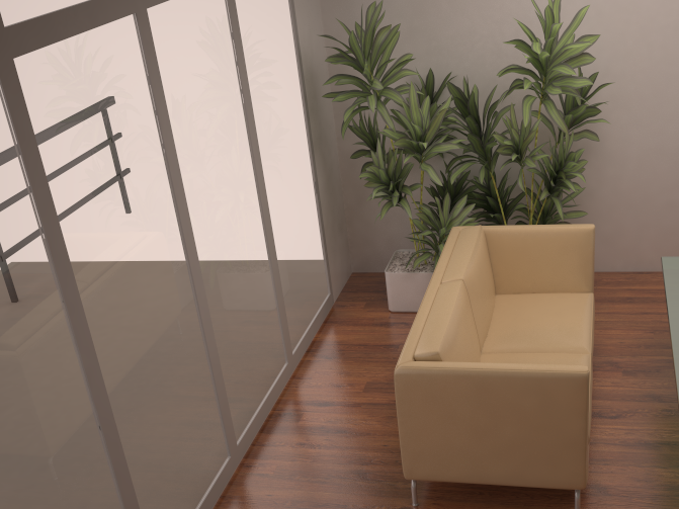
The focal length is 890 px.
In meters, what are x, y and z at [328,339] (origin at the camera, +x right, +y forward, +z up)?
(-0.08, 6.12, -0.59)

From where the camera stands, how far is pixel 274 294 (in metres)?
5.43

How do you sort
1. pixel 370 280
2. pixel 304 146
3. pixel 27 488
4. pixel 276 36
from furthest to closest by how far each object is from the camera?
pixel 370 280 → pixel 304 146 → pixel 276 36 → pixel 27 488

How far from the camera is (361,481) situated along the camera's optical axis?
15.0 ft

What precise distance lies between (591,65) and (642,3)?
0.47m

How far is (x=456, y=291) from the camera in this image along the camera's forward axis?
4.63 metres

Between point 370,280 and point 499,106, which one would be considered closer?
point 499,106

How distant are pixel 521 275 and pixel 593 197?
1.26m

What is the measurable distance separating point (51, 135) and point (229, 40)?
5.83ft

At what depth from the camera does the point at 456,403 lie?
4033 millimetres

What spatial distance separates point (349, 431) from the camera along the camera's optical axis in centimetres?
503

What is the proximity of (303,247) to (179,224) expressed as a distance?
181 cm

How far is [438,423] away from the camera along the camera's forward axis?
4.10 meters

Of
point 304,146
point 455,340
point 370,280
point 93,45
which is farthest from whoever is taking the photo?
point 370,280

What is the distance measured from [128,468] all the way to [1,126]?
149 cm

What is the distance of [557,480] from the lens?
13.3ft

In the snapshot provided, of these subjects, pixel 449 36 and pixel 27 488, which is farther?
pixel 449 36

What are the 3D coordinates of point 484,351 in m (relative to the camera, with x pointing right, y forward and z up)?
(0.80, 4.92, -0.54)

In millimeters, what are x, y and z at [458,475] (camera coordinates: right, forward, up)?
(571, 4187, -1052)

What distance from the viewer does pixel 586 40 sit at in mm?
5444

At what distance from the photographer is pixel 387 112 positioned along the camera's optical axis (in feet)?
18.8

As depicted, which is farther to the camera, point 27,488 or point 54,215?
point 54,215

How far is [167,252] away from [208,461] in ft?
3.71
